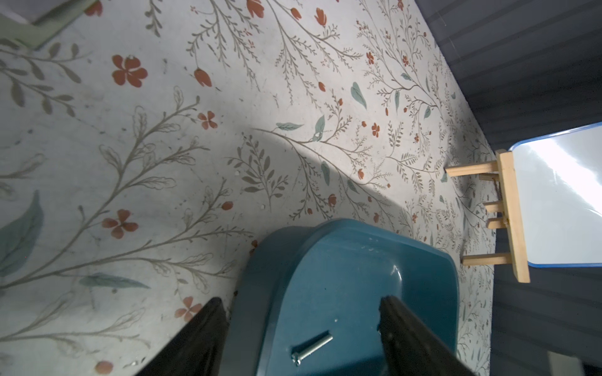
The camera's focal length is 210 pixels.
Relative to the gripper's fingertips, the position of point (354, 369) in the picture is lower.
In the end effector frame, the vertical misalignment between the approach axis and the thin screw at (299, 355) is 3.9 inches down.
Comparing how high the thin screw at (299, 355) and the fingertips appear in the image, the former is lower.
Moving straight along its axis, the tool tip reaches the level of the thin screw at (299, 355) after 1.2 inches.
